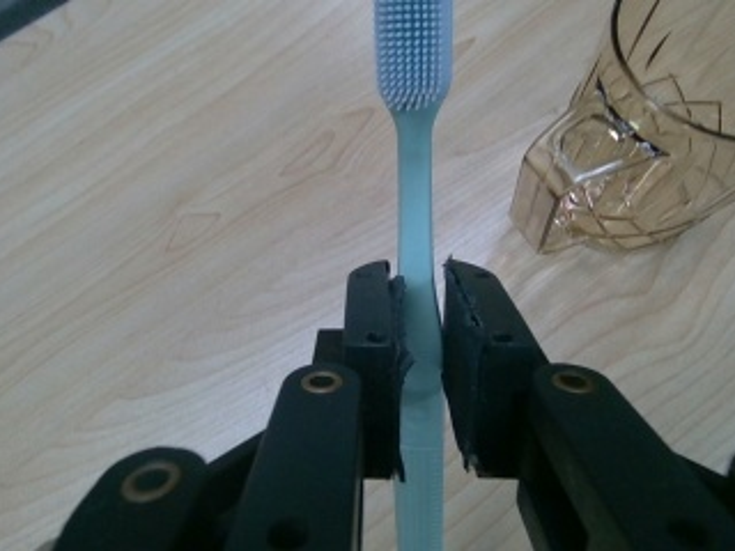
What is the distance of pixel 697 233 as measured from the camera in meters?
0.235

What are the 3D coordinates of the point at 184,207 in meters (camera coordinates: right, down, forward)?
(-0.095, -0.035, 0.260)

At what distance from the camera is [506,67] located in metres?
0.273

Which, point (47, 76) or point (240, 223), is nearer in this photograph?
point (240, 223)

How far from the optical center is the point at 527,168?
170mm

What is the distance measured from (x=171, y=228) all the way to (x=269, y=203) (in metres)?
0.053

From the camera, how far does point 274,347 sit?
0.233 m

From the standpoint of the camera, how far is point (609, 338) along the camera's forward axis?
22.3cm

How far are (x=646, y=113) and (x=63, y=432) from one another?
0.875 ft

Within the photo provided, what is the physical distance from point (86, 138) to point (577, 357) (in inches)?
11.09

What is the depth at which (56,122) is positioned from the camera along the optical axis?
283mm

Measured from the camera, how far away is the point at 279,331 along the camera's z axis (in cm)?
23.5

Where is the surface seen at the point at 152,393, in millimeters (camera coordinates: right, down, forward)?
(-100, 55, 231)

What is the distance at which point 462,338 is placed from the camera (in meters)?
0.087

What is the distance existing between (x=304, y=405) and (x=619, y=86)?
14.4 cm

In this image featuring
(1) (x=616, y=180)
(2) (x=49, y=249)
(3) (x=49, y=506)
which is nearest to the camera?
(1) (x=616, y=180)

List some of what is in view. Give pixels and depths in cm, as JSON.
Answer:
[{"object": "pale blue toothbrush", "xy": [416, 173], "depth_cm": 10.0}, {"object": "cup", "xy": [662, 127], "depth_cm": 14.8}]

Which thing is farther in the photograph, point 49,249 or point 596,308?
point 49,249
